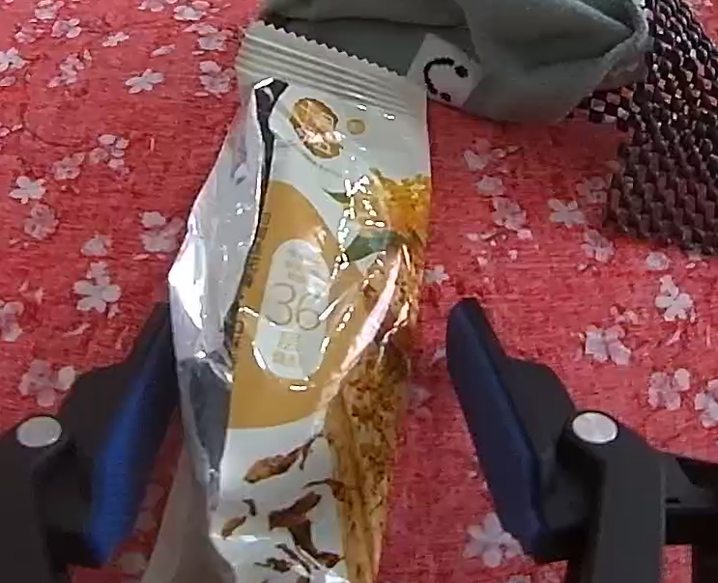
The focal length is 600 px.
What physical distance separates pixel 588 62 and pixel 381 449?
10.6 cm

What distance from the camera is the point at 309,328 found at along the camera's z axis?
0.354 ft

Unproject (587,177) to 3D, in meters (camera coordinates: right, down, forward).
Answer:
(0.064, -0.030, 0.157)

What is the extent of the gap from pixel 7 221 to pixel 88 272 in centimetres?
3.0

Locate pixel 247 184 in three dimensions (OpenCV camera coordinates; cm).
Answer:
(-2.2, -2.1, 11.8)

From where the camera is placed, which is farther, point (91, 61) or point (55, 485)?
point (91, 61)

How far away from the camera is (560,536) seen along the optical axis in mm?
72

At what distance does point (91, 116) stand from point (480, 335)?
0.121 meters

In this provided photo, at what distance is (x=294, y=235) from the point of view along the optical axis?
0.381 feet

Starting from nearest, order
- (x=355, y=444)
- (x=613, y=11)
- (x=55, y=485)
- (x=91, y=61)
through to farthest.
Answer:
(x=55, y=485) → (x=355, y=444) → (x=613, y=11) → (x=91, y=61)

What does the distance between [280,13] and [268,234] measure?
8.1 cm

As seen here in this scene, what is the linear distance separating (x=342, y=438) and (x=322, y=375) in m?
0.012

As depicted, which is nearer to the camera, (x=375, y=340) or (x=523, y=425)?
(x=523, y=425)

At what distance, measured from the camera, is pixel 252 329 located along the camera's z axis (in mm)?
104

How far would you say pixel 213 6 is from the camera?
17.6cm

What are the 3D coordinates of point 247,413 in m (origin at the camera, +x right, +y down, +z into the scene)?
(-0.018, 0.021, 0.096)

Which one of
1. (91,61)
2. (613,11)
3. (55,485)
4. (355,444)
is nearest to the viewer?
(55,485)

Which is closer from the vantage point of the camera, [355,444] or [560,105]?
[355,444]

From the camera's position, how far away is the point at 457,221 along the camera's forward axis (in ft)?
0.479

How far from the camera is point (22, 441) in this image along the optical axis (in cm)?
7.5

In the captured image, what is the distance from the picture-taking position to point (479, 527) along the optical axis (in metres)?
0.113

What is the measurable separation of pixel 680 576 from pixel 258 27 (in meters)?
0.166

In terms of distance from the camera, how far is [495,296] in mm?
137
